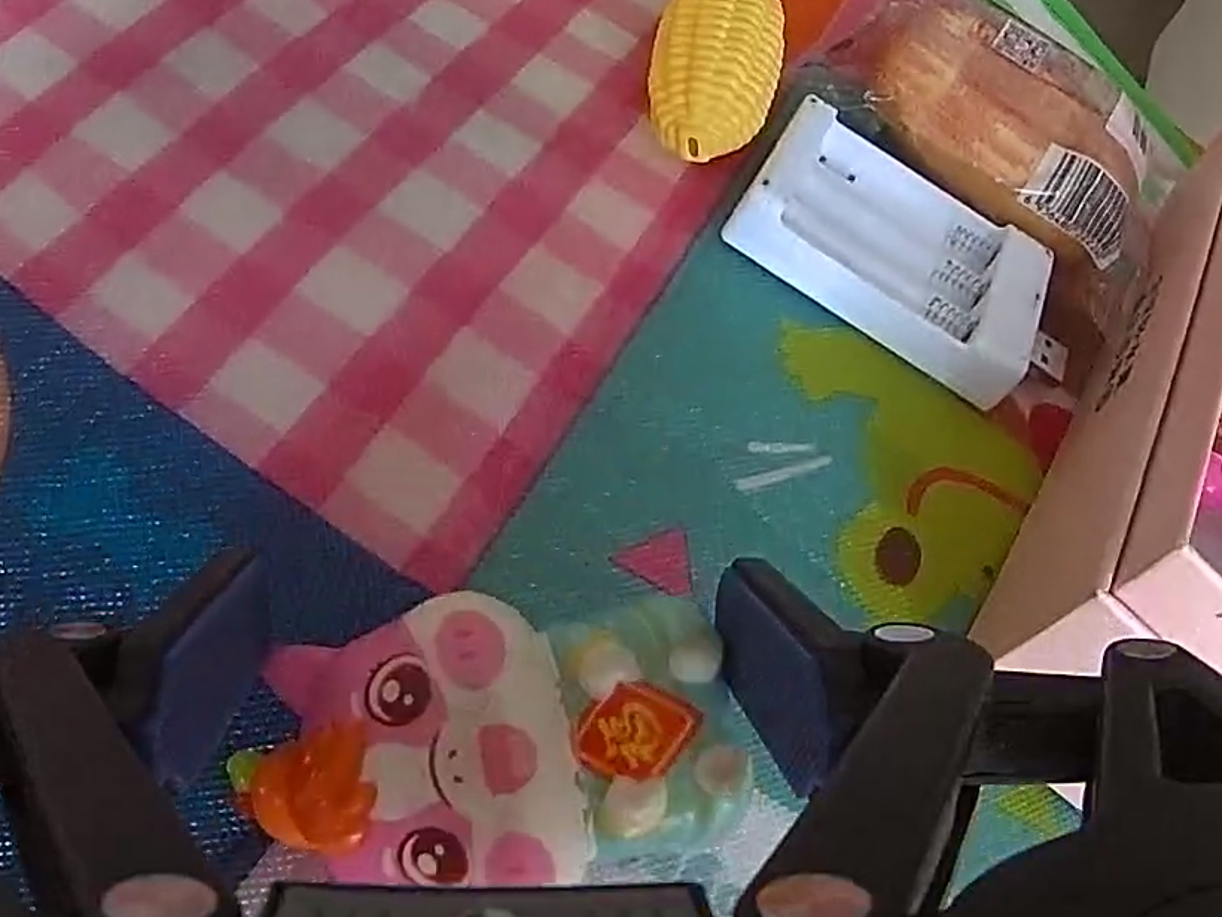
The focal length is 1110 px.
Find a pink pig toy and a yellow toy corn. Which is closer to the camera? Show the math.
Pink pig toy: pixel (474, 742), depth ≈ 12.9 cm
Yellow toy corn: pixel (719, 64), depth ≈ 24.7 cm
Comparison: 12.9 < 24.7
Closer to the camera: pink pig toy
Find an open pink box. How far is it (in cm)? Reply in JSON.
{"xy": [1203, 265], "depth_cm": 21.4}
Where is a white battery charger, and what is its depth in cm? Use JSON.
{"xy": [898, 250], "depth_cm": 25.0}
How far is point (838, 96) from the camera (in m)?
0.27
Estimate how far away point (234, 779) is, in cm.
15.6
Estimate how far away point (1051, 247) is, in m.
0.25
